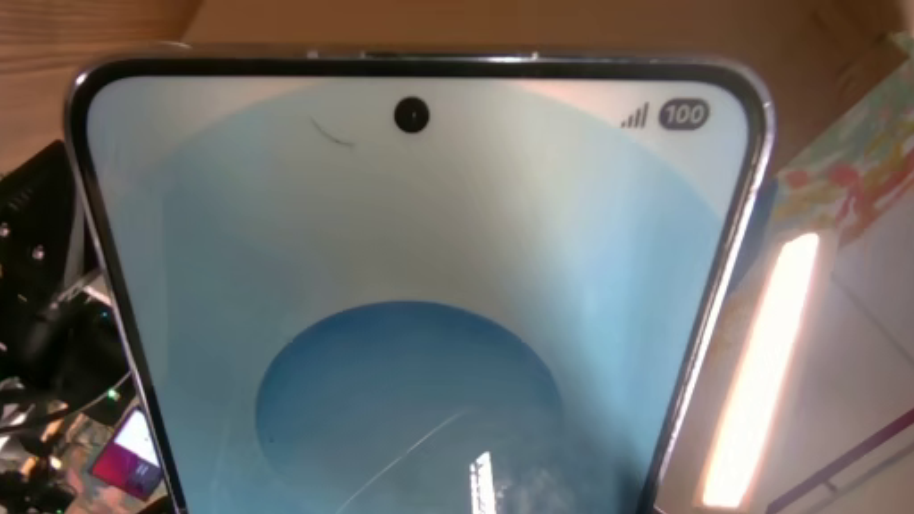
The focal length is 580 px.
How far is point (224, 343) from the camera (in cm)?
7.2
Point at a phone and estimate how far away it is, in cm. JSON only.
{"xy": [416, 238], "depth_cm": 6.5}
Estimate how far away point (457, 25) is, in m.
0.753
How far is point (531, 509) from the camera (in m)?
0.084
